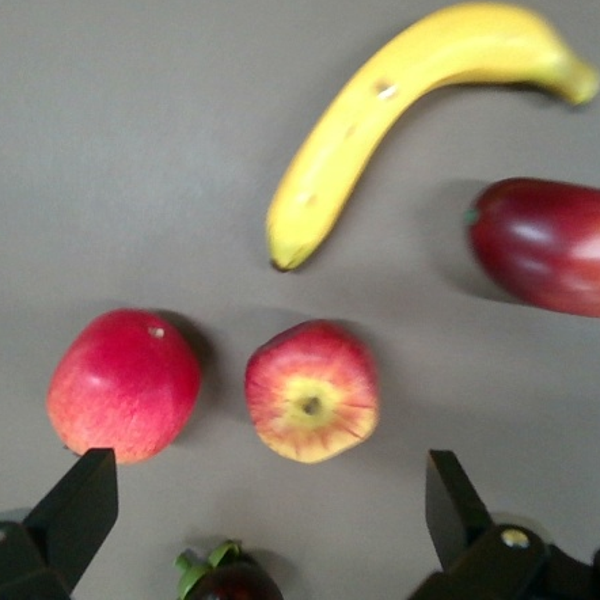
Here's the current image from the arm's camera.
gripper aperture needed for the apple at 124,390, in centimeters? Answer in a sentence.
My estimate is 6.9 cm.
